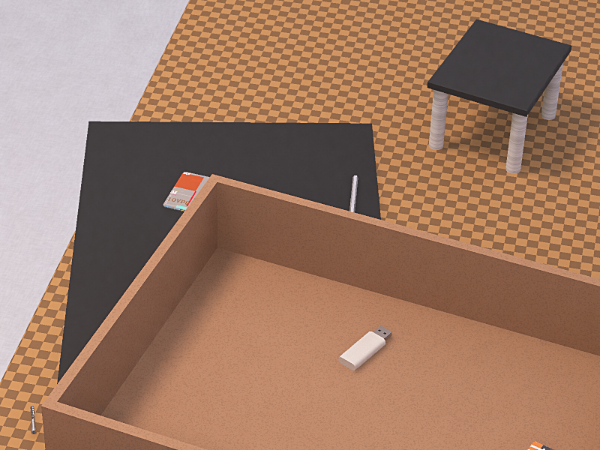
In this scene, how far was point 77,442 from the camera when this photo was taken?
1263 millimetres

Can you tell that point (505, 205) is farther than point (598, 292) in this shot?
Yes

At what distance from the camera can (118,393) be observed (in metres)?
1.368

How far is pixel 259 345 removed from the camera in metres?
1.414

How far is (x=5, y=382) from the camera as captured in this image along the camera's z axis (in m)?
1.382

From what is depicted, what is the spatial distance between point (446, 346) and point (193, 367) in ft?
0.679

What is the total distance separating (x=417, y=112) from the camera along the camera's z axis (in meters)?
1.683

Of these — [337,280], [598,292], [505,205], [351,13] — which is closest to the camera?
[598,292]

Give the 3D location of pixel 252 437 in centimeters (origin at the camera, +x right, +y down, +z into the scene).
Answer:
(-3.7, 16.3, 133.4)

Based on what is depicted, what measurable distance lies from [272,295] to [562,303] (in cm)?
24.2

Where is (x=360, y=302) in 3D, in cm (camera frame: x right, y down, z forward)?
(5.1, 6.5, 145.8)

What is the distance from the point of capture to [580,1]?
1.847 meters

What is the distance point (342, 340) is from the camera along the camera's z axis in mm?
1421

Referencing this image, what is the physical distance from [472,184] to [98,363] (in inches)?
17.39

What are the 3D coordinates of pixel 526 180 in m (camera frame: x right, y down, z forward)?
(0.208, -0.041, 1.604)

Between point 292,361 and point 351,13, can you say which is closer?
point 292,361

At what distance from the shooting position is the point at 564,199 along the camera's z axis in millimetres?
1583

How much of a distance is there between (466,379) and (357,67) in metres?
0.454

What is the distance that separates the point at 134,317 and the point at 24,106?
1403mm

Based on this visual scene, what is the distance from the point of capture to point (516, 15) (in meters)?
1.823

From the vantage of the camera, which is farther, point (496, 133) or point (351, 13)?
point (351, 13)

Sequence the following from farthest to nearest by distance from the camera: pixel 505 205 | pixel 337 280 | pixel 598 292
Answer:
1. pixel 505 205
2. pixel 337 280
3. pixel 598 292

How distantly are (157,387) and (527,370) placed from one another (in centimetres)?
29.7
